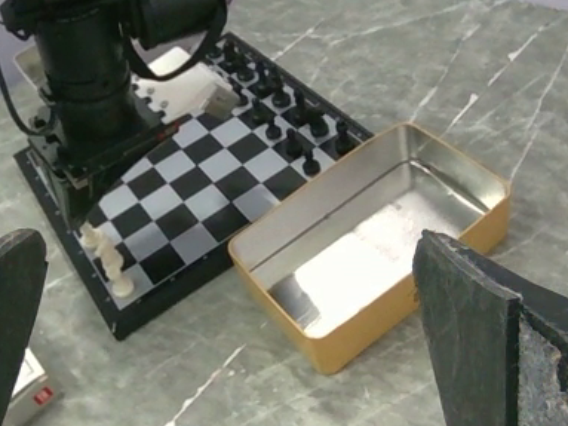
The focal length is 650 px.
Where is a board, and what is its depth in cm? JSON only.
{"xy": [211, 180], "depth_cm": 59.1}
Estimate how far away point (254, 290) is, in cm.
47.6
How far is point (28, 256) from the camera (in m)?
0.141
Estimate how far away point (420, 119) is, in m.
0.609
